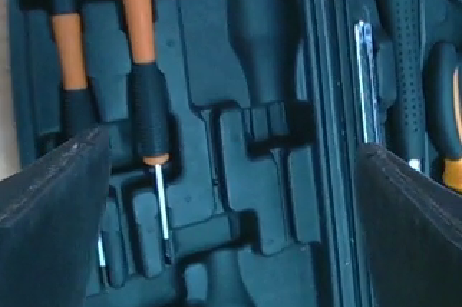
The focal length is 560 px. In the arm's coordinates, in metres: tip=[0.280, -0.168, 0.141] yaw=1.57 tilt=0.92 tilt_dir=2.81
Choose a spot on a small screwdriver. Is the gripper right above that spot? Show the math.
Small screwdriver: pixel (148, 86)
Spot straight below the gripper: (137, 115)
Gap right in the picture: about 0.004 m
Gap up in the picture: about 0.013 m
Picture right, in the arm's axes = (cos(yaw), sin(yaw)) = (cos(1.57), sin(1.57)) = (0.001, 1.000)
Picture up, in the arm's axes = (-sin(yaw), cos(yaw)) = (-1.000, 0.001)
Move = gap right * picture right + gap up * picture up = 0.004 * (0.001, 1.000) + 0.013 * (-1.000, 0.001) = (-0.013, 0.004) m
Goal = tip + move = (0.280, -0.168) + (-0.013, 0.004) = (0.267, -0.164) m
Length of the move = sqrt((-0.013)^2 + 0.004^2) = 0.014 m
Lined up (within 0.02 m)? 0.014 < 0.02, so yes
